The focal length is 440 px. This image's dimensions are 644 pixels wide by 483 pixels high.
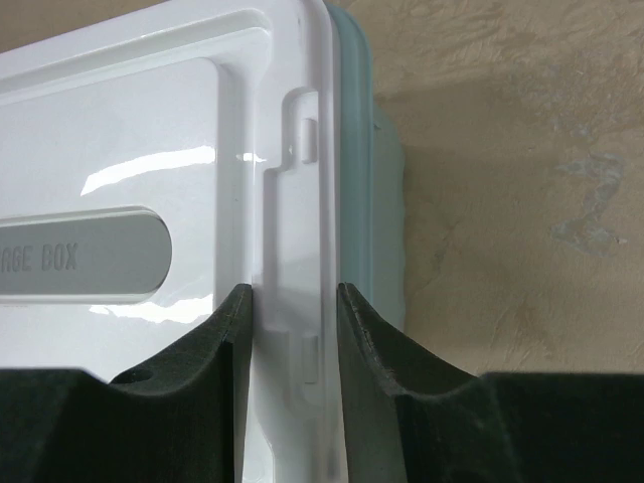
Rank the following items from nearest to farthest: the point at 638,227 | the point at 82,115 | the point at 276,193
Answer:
the point at 276,193, the point at 82,115, the point at 638,227

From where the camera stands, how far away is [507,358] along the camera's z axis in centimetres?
26.9

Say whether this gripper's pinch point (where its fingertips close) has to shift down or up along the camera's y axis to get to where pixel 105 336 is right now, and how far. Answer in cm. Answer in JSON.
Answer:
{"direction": "down", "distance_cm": 1.9}

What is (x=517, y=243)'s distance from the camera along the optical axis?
0.270 metres

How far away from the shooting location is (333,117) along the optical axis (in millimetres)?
155

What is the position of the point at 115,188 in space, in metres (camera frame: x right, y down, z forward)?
(-0.084, -0.021, 0.174)

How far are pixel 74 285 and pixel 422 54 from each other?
257 millimetres

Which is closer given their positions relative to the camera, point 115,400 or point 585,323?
point 115,400

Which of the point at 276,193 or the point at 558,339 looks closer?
the point at 276,193

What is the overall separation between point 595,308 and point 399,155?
146 millimetres

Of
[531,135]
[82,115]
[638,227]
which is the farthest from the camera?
[531,135]

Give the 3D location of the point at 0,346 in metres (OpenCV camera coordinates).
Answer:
(-0.140, 0.046, 0.181)

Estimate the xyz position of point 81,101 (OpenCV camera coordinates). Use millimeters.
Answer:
(-108, -63, 189)

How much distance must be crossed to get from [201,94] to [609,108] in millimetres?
225

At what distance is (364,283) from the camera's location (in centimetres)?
16.1

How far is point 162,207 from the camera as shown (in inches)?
6.47

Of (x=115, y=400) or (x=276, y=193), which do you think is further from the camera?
(x=276, y=193)

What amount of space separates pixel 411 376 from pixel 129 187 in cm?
14.1

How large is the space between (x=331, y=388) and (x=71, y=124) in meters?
0.159

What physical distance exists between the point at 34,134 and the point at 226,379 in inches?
7.22

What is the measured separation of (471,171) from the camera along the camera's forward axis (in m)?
0.284

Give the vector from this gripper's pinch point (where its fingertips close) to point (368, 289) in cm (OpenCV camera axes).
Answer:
(2.6, 0.0, 1.4)

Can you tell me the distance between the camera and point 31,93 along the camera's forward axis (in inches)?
8.00

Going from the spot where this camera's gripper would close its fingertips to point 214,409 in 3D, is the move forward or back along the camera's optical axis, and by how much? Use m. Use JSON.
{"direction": "back", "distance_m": 0.084}

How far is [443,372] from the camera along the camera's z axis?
7.6 cm

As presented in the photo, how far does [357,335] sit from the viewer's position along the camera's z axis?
98 millimetres

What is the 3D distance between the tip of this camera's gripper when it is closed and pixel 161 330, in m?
0.052
